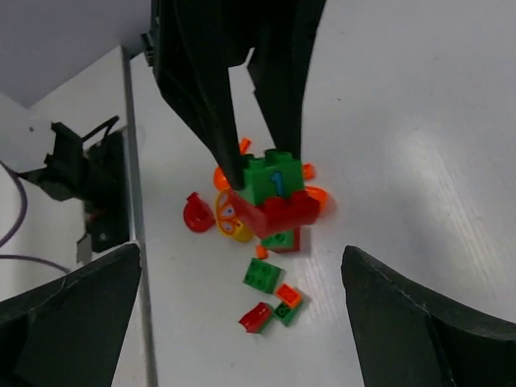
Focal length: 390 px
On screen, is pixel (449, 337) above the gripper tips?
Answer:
No.
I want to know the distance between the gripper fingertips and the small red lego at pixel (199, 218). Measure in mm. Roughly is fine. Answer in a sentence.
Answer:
The gap from the gripper tips to the small red lego at pixel (199, 218) is around 366mm.
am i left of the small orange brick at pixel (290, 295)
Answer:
yes
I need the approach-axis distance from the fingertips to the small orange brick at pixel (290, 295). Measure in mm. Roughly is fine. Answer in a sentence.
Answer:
Measured along the approach axis, the fingertips are short of the small orange brick at pixel (290, 295) by 108mm.
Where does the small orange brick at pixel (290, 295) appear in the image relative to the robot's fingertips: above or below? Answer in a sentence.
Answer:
The small orange brick at pixel (290, 295) appears below the robot's fingertips in the image.
